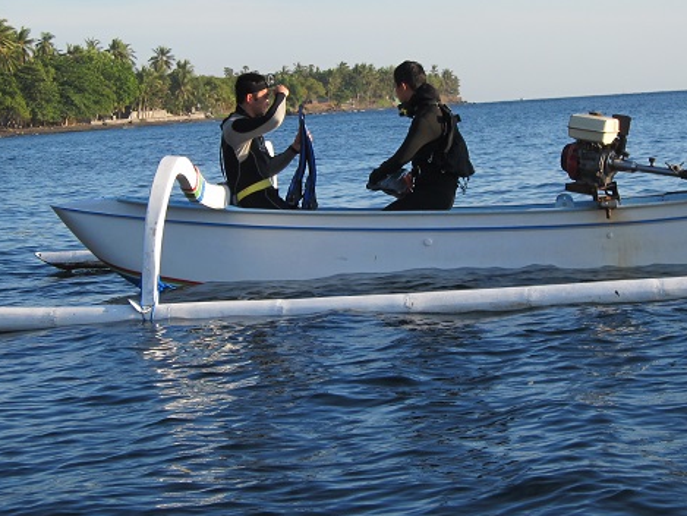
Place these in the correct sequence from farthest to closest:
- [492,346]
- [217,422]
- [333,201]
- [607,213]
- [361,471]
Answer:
[333,201], [607,213], [492,346], [217,422], [361,471]

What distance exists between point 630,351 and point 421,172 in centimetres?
298

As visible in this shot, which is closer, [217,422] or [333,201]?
[217,422]

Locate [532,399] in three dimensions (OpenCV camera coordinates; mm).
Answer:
(1062, 793, 6831)

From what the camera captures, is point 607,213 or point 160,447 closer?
point 160,447

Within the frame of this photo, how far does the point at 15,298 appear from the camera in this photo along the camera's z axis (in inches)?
497

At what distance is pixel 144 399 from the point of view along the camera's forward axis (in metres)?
7.39

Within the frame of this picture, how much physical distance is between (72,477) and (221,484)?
77 centimetres

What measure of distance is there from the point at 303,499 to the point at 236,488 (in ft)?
1.27

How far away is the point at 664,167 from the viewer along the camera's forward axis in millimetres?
9530

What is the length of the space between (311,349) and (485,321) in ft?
4.65

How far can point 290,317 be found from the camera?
30.6 feet

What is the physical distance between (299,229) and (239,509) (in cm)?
491

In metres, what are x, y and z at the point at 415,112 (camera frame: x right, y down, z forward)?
(0.59, -1.20, 9.92)

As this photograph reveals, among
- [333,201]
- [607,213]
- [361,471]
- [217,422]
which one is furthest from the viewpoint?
[333,201]

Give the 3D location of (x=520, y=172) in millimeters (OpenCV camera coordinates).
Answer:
(4486, -2166, 30533)

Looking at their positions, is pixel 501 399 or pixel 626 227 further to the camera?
pixel 626 227

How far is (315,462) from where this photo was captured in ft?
19.4

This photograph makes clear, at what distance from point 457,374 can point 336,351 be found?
114cm

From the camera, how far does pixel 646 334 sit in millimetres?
8307

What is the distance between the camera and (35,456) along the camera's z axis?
635 cm

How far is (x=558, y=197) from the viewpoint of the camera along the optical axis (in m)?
10.5

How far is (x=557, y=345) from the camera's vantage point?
8151 millimetres
